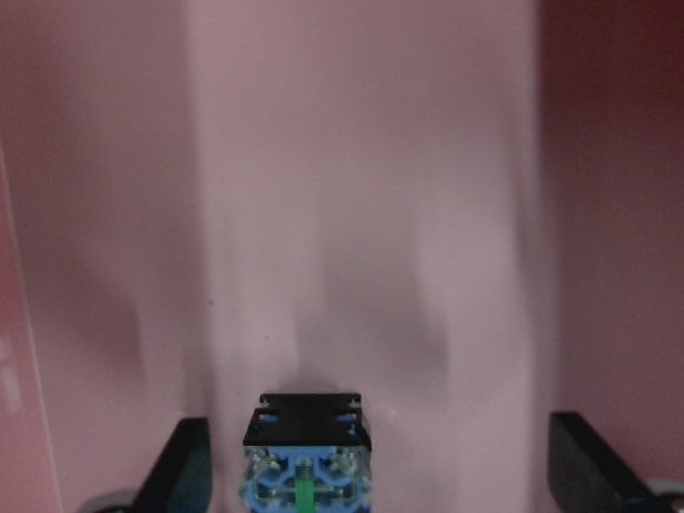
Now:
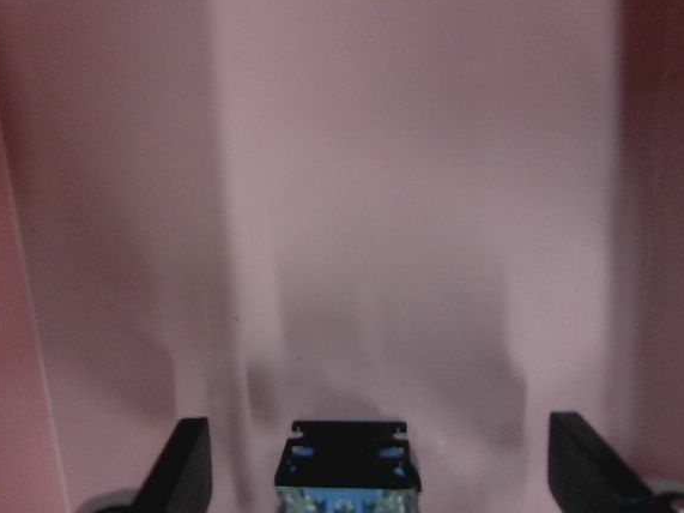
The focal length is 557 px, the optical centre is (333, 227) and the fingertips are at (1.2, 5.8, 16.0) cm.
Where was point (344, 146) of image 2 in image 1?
[300, 149]
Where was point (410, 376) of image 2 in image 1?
[363, 353]
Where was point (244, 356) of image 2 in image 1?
[218, 336]
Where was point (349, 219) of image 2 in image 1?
[306, 214]
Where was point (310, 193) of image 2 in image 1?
[273, 191]
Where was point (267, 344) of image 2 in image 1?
[238, 326]
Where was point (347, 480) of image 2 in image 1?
[307, 440]
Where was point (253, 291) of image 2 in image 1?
[225, 279]
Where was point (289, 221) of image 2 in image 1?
[255, 216]
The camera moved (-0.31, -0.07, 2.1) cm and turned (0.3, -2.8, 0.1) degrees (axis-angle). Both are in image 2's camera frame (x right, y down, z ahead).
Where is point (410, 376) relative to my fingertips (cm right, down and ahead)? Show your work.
In image 1: (363, 353)
Lens distortion: small
With the camera's turn undone = (363, 353) rotated by (-0.3, 2.8, -0.1) degrees = (391, 356)
Disparity in y = 356 - 376 = -20 px
Pixels from centre = 356 - 227 = 129 px
Depth = (focal length * move down - pixels from centre * move ahead) / disparity = (557 * (-0.07) - 129 * 2.1) / (-20) = (-38.99 - 270.9) / (-20) = -309.89 / (-20) = 15.5 cm
Right of the camera = (x - centre x) * depth / focal length = (410 - 333) * 15.5 / 557 = 2.1 cm
Down from the camera = (y - centre y) * depth / focal length = (376 - 227) * 15.5 / 557 = 4.1 cm
Offset = (right, down, depth) - fingertips = (2.1, 4.1, 15.5) - (1.2, 5.8, 16.0) = (0.9, -1.7, -0.5) cm
Would the fingertips close on that exact spot? maybe
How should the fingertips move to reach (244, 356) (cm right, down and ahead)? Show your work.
In image 1: (218, 336)
Lens distortion: small
With the camera's turn undone = (218, 336) rotated by (-0.3, 2.8, -0.1) degrees = (246, 338)
Disparity in y = 338 - 356 = -18 px
Pixels from centre = 338 - 227 = 111 px
Depth = (focal length * move down - pixels from centre * move ahead) / disparity = (557 * (-0.07) - 111 * 2.1) / (-18) = (-38.99 - 233.1) / (-18) = -272.09 / (-18) = 15.1 cm
Right of the camera = (x - centre x) * depth / focal length = (244 - 333) * 15.1 / 557 = -2.4 cm
Down from the camera = (y - centre y) * depth / focal length = (356 - 227) * 15.1 / 557 = 3.5 cm
Offset = (right, down, depth) - fingertips = (-2.4, 3.5, 15.1) - (1.2, 5.8, 16.0) = (-3.6, -2.3, -0.9) cm
Would the fingertips close on that exact spot? no
